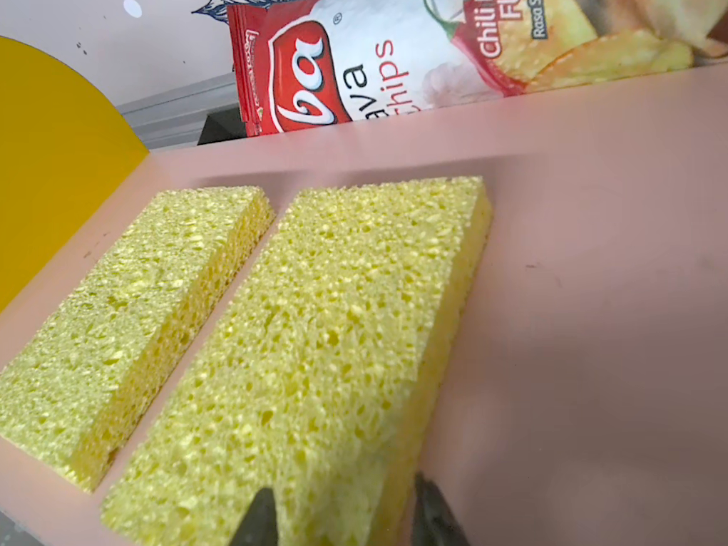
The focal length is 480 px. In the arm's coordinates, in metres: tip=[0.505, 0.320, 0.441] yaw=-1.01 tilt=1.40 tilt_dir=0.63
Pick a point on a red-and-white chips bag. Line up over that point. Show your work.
Red-and-white chips bag: at (478, 35)
Going straight down, the gripper lands at: (358, 528)
Error right in the picture ≈ 0.066 m
Error up in the picture ≈ 0.147 m
Picture right, in the arm's axes = (cos(yaw), sin(yaw)) = (cos(-1.01), sin(-1.01)) = (0.532, -0.847)
Picture up, in the arm's axes = (-sin(yaw), cos(yaw)) = (0.847, 0.532)
Move = error right × picture right + error up × picture up = 0.066 × (0.532, -0.847) + 0.147 × (0.847, 0.532) = (0.160, 0.022) m
Goal = tip + move = (0.505, 0.320) + (0.160, 0.022) = (0.665, 0.342) m
Distance to move = √(0.160² + 0.022²) = 0.162 m
Lined up before moving (within 0.02 m)? 0.162 ≥ 0.02, so no
